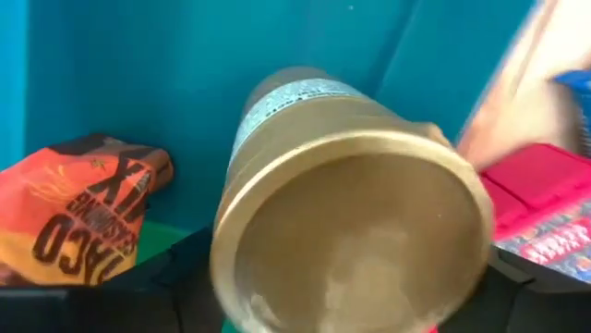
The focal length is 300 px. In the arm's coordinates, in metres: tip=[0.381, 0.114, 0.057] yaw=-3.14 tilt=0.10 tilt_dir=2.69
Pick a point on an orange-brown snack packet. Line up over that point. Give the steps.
Orange-brown snack packet: at (77, 189)
Spot straight below the gripper: (325, 221)
Gap right in the image ≈ -0.089 m
Gap up in the image ≈ 0.012 m
Image right, in the arm's axes = (cos(yaw), sin(yaw)) = (cos(-3.14), sin(-3.14)) = (-1.000, -0.002)
Image up, in the arm's axes = (-sin(yaw), cos(yaw)) = (0.002, -1.000)
Move = gap right · image right + gap up · image up = -0.089 · (-1.000, -0.002) + 0.012 · (0.002, -1.000) = (0.089, -0.012) m
Target = tip + move = (0.381, 0.114) + (0.089, -0.012) = (0.470, 0.102) m
Distance to move = √(0.089² + (-0.012)²) = 0.090 m
Already lined up (within 0.02 m)? 0.090 ≥ 0.02, so no
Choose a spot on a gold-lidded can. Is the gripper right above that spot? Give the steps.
Gold-lidded can: at (354, 218)
Spot straight below the gripper: (325, 221)
Gap right in the image ≈ -0.001 m
Gap up in the image ≈ 0.024 m
Image right, in the arm's axes = (cos(yaw), sin(yaw)) = (cos(-3.14), sin(-3.14)) = (-1.000, -0.002)
Image up, in the arm's axes = (-sin(yaw), cos(yaw)) = (0.002, -1.000)
Move = gap right · image right + gap up · image up = -0.001 · (-1.000, -0.002) + 0.024 · (0.002, -1.000) = (0.001, -0.024) m
Target = tip + move = (0.381, 0.114) + (0.001, -0.024) = (0.382, 0.090) m
Distance to move = √(0.001² + (-0.024)²) = 0.024 m
Lined up (within 0.02 m)? 0.024 ≥ 0.02, so no
